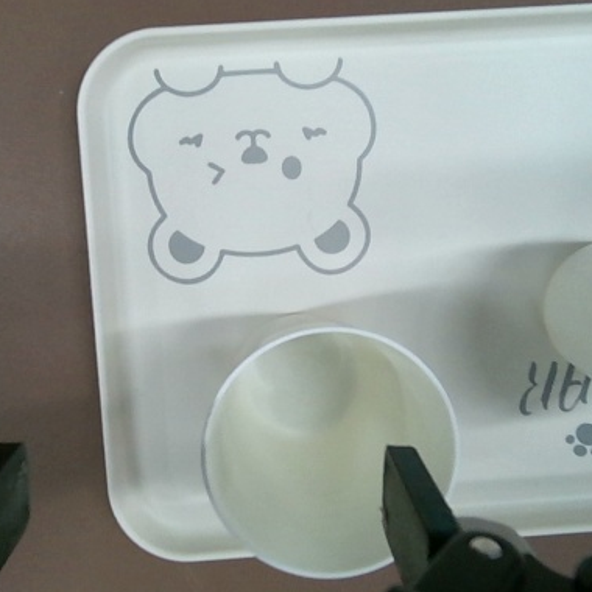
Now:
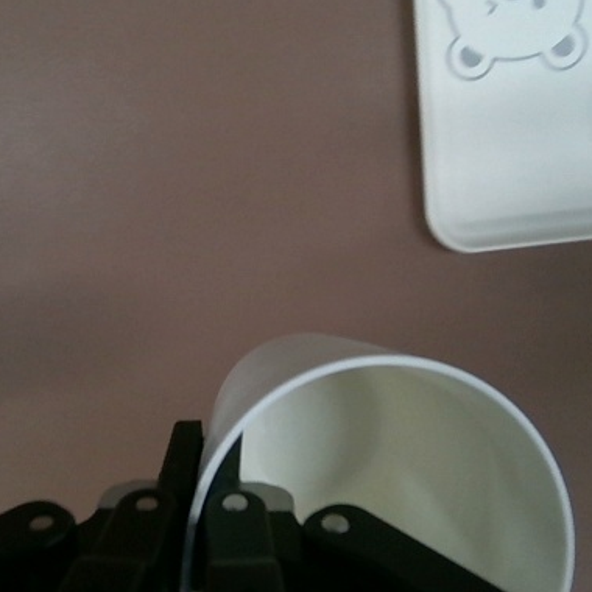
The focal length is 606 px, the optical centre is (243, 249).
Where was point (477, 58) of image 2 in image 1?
[196, 250]
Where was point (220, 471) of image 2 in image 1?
on the gripper
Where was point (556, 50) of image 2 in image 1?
[322, 243]
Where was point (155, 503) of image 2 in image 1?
on the gripper
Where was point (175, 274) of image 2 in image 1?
out of view
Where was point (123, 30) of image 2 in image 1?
out of view
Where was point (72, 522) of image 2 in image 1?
on the gripper
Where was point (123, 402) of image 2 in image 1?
out of view
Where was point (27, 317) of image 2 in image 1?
out of view
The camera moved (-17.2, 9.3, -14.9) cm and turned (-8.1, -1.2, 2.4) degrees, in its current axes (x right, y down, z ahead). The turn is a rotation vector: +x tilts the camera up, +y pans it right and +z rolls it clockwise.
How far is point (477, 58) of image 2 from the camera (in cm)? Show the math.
Match in image 1: (196, 250)
Lens distortion: small
Corrected for the turn = (196, 250) rotated by (8.1, 1.2, -2.4) degrees = (207, 166)
Shift in x = 207 - 477 = -270 px
Pixels from centre = 207 - 243 = -36 px
Depth = (focal length · move right - pixels from centre · move ahead) / shift = (606 · (-17.2) - (-36) · (-14.9)) / (-270) = (-10423.2 - 536.4) / (-270) = -10959.6 / (-270) = 40.6 cm
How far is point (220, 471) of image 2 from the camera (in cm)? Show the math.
Match in image 1: it moves with the camera, so can't triangulate
Depth ≈ 13.3 cm
